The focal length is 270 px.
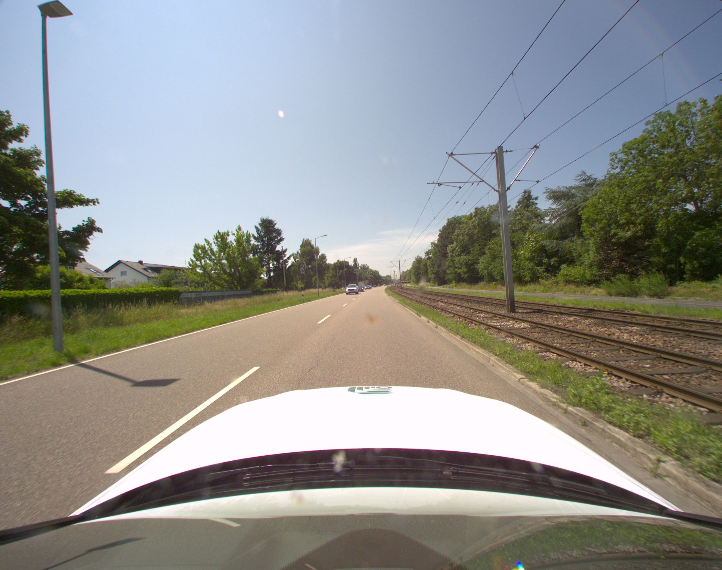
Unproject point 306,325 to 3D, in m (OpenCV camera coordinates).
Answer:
(-2.08, 1.54, 10.46)

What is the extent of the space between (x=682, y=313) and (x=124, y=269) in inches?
3130

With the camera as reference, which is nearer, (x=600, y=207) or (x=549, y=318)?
(x=549, y=318)

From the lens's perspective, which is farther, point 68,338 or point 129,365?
point 68,338

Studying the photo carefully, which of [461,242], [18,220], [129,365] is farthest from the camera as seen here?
[461,242]

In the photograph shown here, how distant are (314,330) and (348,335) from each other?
63.0 inches

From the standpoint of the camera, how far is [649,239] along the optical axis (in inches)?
672

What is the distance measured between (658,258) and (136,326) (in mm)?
27580

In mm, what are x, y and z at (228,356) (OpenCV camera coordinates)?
(-2947, 1567, 6097)

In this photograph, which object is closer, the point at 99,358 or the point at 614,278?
the point at 99,358

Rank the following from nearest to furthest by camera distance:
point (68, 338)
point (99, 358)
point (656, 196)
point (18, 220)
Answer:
1. point (99, 358)
2. point (68, 338)
3. point (18, 220)
4. point (656, 196)

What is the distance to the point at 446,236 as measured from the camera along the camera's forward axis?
5980 centimetres

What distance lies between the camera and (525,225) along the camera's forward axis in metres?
37.1

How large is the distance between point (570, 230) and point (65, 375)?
31996 millimetres

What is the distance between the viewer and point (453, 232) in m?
58.7

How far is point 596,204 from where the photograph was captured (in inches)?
744

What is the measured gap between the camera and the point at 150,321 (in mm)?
12886

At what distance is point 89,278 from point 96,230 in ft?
78.2

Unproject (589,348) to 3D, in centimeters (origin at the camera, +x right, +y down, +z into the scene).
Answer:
(482, 132, 567)

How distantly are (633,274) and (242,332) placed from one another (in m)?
23.4

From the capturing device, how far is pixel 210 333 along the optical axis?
9735 millimetres

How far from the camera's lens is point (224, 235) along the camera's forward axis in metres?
40.6

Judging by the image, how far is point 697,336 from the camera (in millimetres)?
5767
